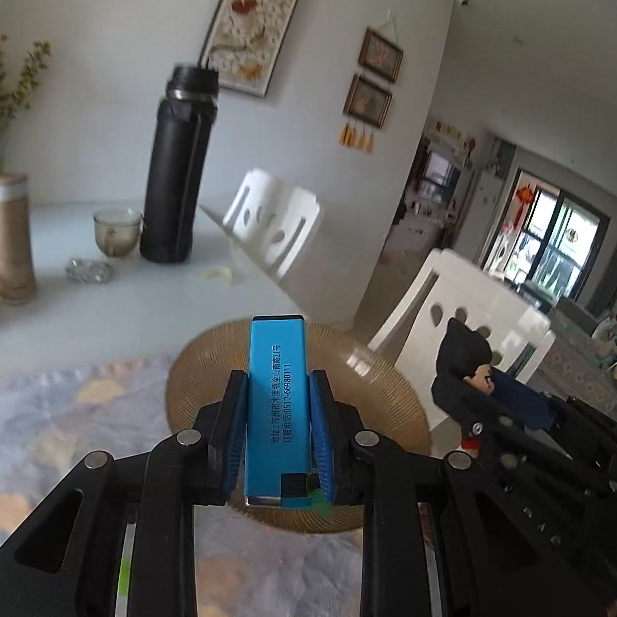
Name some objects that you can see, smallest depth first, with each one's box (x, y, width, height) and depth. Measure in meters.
brown glass plate: [166, 320, 265, 213]; 0.361 m
black thermos bottle: [140, 65, 79, 198]; 0.438 m
clear glass ashtray: [66, 258, 47, 26]; 0.477 m
glass cup: [93, 209, 49, 49]; 0.520 m
white chair: [368, 250, 187, 181]; 0.639 m
white chair: [223, 170, 100, 111]; 0.827 m
framed picture: [358, 29, 46, 54]; 0.987 m
framed picture: [344, 74, 49, 54]; 1.107 m

